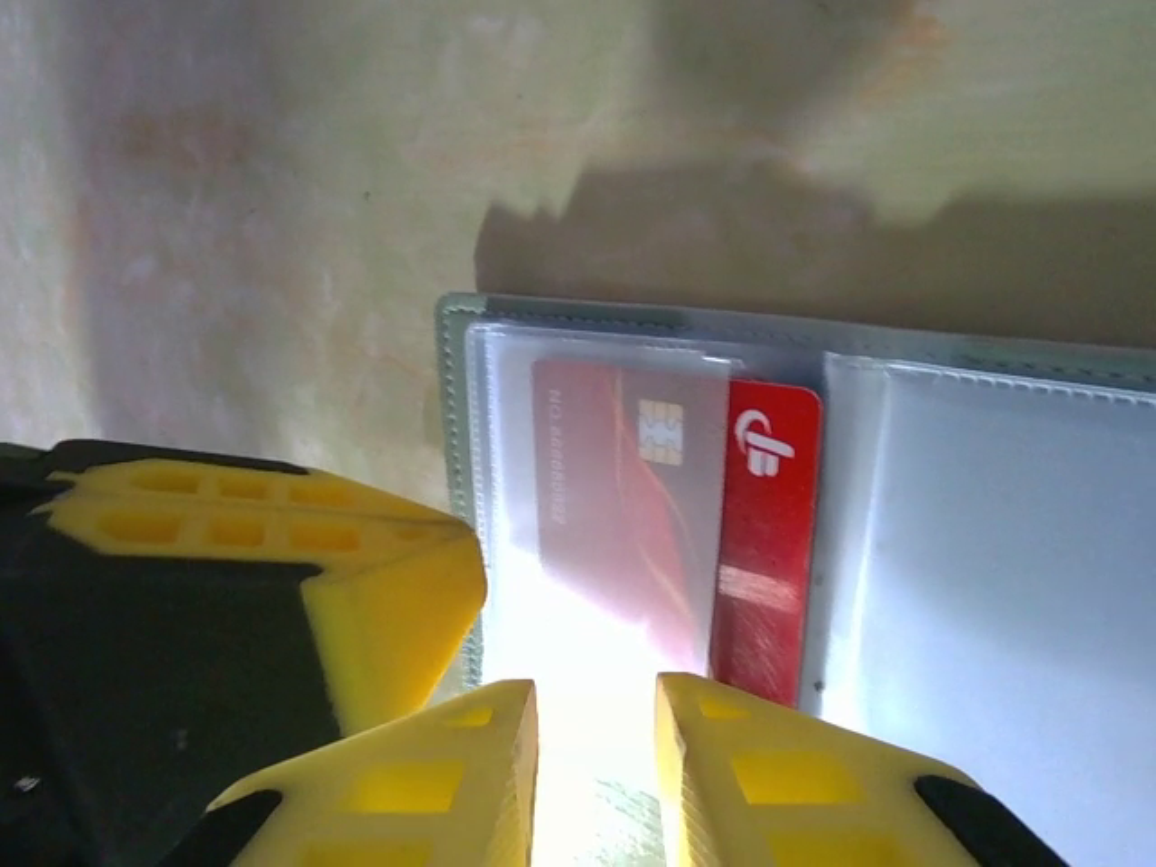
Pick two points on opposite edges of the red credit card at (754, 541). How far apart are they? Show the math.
True size ≈ 1.5 cm
Edge pixels: (721, 539), (809, 546)
Apparent size = √((809 - 721)² + (546 - 539)²) = 88 px
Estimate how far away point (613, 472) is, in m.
0.129
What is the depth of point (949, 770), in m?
0.065
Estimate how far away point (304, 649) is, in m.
0.092
